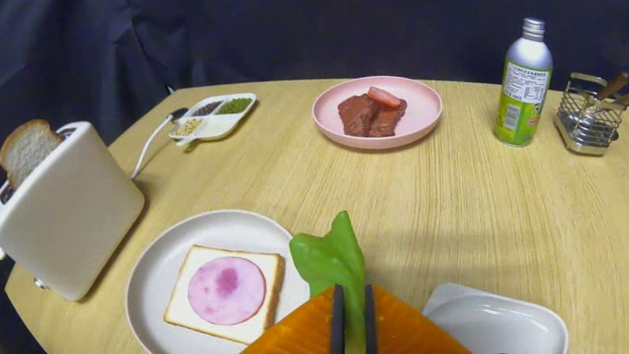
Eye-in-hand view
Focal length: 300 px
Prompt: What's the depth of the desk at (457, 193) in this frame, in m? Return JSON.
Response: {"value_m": 0.306}

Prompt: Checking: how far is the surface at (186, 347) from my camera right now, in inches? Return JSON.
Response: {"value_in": 8.5}

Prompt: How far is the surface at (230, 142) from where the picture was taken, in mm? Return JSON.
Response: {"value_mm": 495}

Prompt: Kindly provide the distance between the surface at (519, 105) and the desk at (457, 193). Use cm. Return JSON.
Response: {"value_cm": 14.9}

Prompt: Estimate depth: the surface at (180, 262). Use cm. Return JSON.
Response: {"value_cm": 29.7}

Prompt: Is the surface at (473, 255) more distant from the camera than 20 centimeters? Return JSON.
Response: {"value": true}

